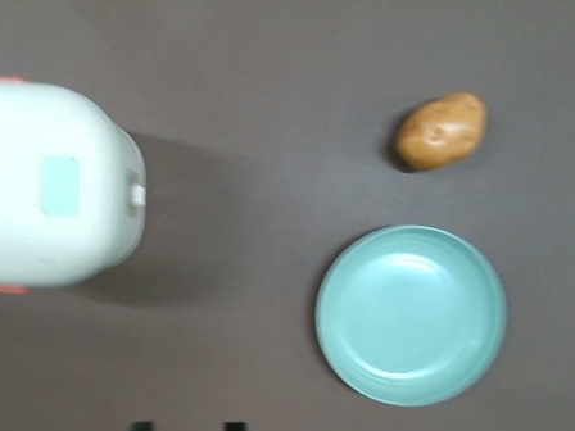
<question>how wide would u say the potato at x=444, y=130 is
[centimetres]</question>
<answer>roughly 6.4 cm</answer>
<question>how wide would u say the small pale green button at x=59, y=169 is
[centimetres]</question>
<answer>roughly 2.7 cm</answer>
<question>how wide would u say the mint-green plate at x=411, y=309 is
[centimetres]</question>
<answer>roughly 20.4 cm</answer>
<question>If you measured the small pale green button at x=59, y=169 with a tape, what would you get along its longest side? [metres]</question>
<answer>0.046 m.</answer>
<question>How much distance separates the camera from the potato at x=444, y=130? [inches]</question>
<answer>Maybe 19.3 in.</answer>
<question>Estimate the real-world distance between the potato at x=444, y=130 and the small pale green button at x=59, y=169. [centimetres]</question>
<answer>Close to 36.8 cm.</answer>
